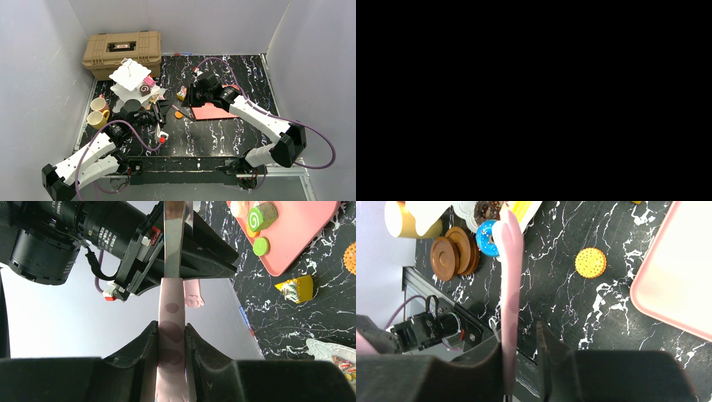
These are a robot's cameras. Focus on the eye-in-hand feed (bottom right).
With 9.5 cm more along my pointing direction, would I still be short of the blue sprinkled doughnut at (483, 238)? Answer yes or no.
yes

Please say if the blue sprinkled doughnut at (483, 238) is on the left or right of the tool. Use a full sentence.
Horizontally, the blue sprinkled doughnut at (483, 238) is offset from the gripper to the left.

